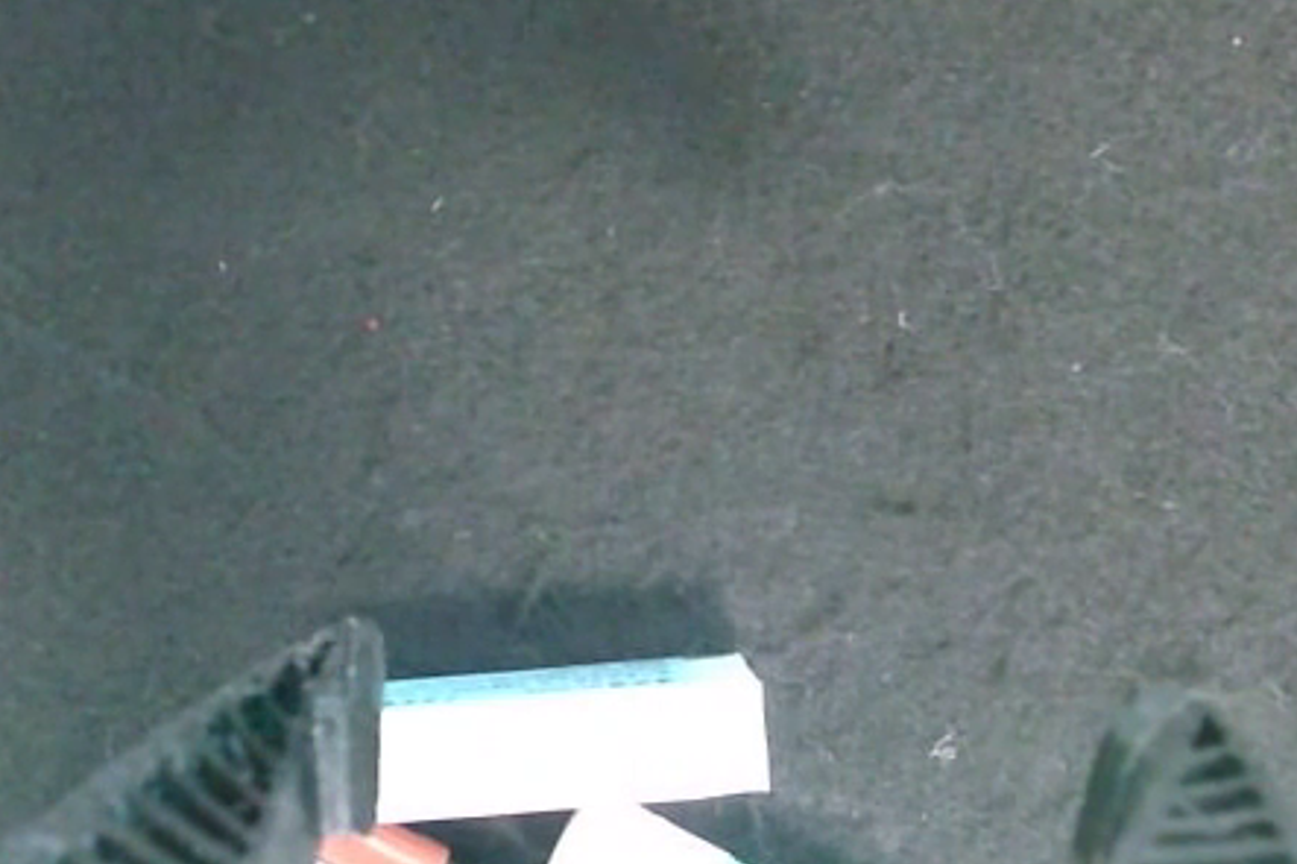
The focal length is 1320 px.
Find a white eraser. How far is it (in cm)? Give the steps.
Pixel: (660, 727)
Opposite edges: (564, 669), (575, 807)
Size in pixels = sqrt((575 - 564)^2 + (807 - 669)^2) = 138 px
Actual size ≈ 1.9 cm
Depth = focal length * actual size / size in pixels = 1320 * 1.9 / 138 = 18.2 cm
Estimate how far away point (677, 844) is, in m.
0.19
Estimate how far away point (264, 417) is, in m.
0.20
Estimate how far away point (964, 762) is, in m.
0.20
